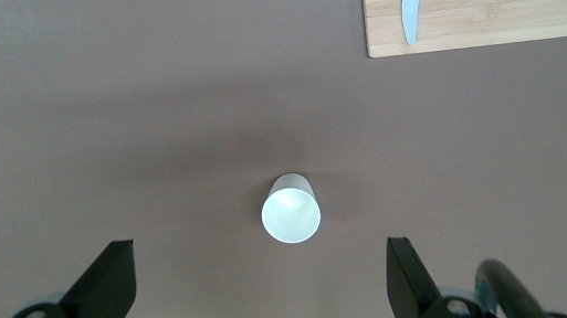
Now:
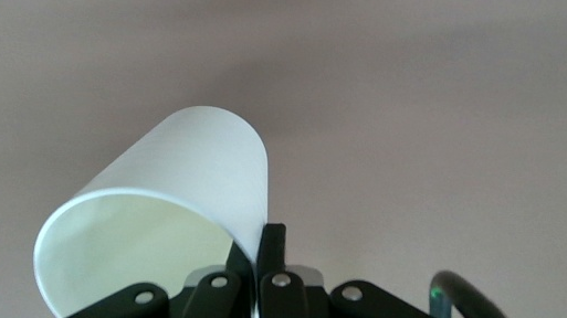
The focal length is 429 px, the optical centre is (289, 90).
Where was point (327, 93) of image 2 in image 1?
[325, 181]
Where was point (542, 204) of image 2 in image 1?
[447, 255]
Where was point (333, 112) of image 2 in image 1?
[327, 192]
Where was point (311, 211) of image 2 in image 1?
[310, 256]
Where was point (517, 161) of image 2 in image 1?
[431, 226]
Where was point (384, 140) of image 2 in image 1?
[355, 211]
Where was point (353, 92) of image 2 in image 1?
[339, 181]
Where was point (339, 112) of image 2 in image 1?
[331, 192]
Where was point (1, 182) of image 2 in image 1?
[111, 231]
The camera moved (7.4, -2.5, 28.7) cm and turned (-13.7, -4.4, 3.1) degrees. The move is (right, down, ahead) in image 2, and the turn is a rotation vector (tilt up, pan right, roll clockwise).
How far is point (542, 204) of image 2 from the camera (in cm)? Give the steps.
Match in image 1: (447, 255)
Lens distortion: small
Corrected for the turn = (447, 255) rotated by (13.7, 4.4, -3.1) degrees = (481, 139)
Disparity in y = 139 - 204 = -65 px
Pixels from centre = 139 - 90 = 49 px
Depth = (focal length · move down - pixels from centre · move ahead) / disparity = (429 · (-2.5) - 49 · 28.7) / (-65) = (-1072.5 - 1406.3) / (-65) = -2478.8 / (-65) = 38.1 cm
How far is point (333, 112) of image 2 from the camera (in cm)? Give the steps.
Match in image 1: (327, 192)
Lens distortion: small
Corrected for the turn = (327, 192) rotated by (13.7, 4.4, -3.1) degrees = (362, 85)
Disparity in x = 362 - 333 = 29 px
Pixels from centre = 362 - 289 = 73 px
Depth = (focal length · move right - pixels from centre · move ahead) / disparity = (429 · 7.4 - 73 · 28.7) / 29 = (3174.6 - 2095.1) / 29 = 1079.5 / 29 = 37.2 cm
